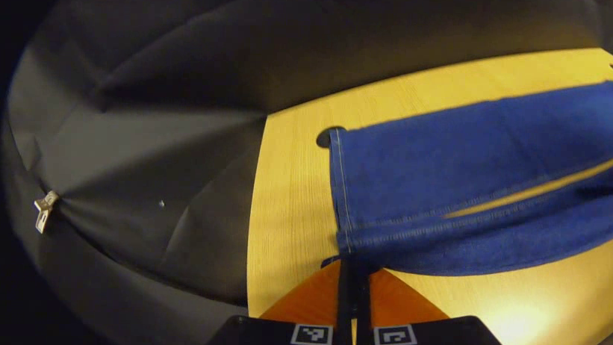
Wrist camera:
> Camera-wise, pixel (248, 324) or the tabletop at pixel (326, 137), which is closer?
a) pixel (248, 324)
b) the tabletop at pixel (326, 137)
a
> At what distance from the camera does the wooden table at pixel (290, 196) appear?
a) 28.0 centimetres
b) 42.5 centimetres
b
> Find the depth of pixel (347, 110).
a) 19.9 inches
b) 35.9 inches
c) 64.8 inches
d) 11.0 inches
a
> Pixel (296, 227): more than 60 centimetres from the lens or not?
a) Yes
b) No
b
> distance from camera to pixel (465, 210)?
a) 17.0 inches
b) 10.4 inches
b
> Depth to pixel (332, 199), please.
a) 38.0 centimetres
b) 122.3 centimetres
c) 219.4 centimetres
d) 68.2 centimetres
a
